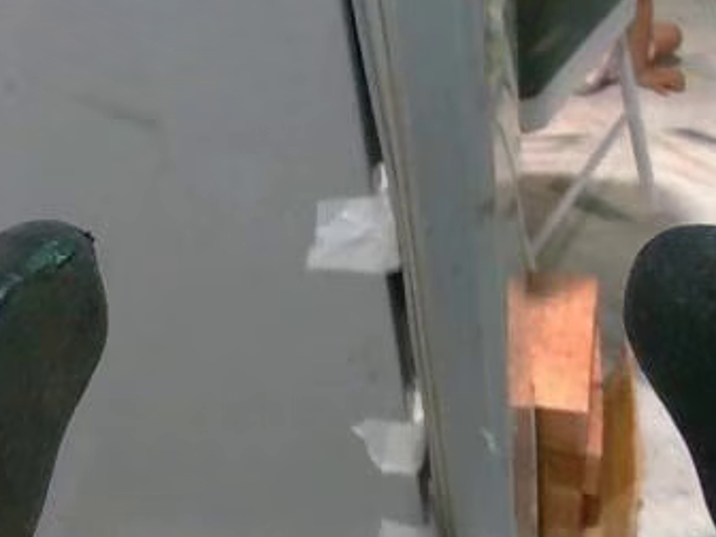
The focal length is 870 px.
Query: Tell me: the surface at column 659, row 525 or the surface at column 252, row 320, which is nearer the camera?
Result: surface at column 252, row 320
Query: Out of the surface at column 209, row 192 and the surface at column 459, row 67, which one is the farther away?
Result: surface at column 209, row 192
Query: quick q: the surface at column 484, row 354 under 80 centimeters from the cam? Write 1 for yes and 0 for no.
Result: 1
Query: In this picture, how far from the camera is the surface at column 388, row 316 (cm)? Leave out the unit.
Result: 35.3
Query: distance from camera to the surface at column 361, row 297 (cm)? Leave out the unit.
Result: 34.8
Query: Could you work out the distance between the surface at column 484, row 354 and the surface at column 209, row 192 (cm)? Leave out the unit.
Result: 13.2
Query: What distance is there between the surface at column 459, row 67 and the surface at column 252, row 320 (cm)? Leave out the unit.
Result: 14.7
